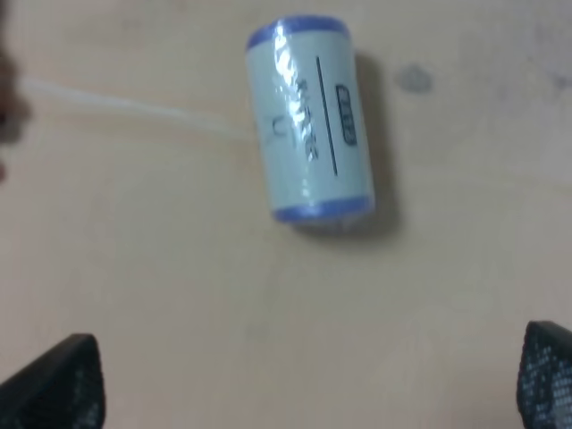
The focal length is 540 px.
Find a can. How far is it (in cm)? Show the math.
Position in the image: (300, 62)
Endpoints: (257, 127), (361, 111)
Apparent size = √((361 − 257)² + (127 − 111)²) = 105 px
Physical size ≈ 6.3 cm
Depth = focal length × physical size / apparent size = 540 × 6.3 / 105 = 32.4 cm
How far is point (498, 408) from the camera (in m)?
0.364
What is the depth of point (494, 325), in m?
0.366
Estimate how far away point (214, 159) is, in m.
0.380
